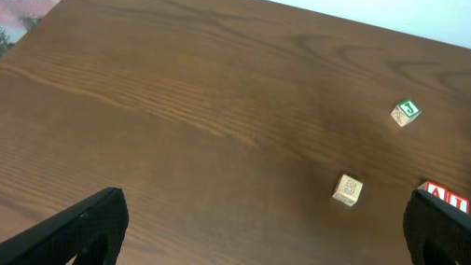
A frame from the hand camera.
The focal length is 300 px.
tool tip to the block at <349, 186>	37 centimetres
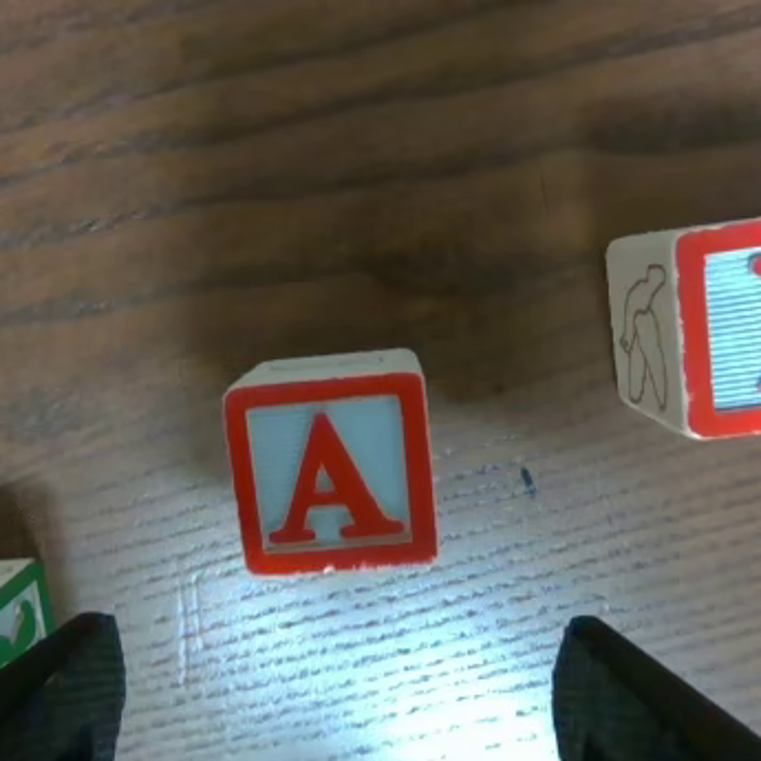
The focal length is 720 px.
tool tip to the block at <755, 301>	8 centimetres
